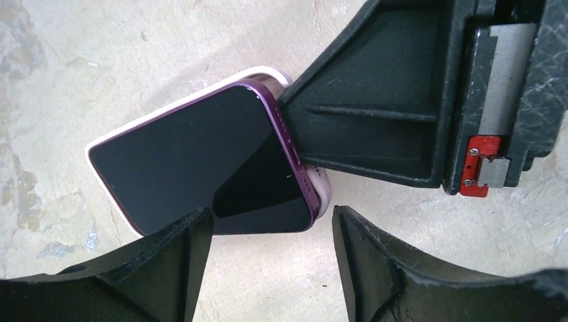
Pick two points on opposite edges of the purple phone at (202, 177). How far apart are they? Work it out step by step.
Physical span ≈ 6.6 cm
Edge pixels: (172, 106), (227, 234)
Span in the image = √((227 − 172)² + (234 − 106)²) = 139 px
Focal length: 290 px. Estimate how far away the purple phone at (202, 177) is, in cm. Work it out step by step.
Distance = focal length × physical span / span in the image = 290 × 6.6 / 139 = 13.8 cm
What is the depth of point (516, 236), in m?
0.215
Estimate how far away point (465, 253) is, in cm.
22.1
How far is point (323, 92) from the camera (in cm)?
10.9
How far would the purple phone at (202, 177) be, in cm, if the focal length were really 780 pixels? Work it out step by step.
Distance = focal length × physical span / span in the image = 780 × 6.6 / 139 = 37.0 cm
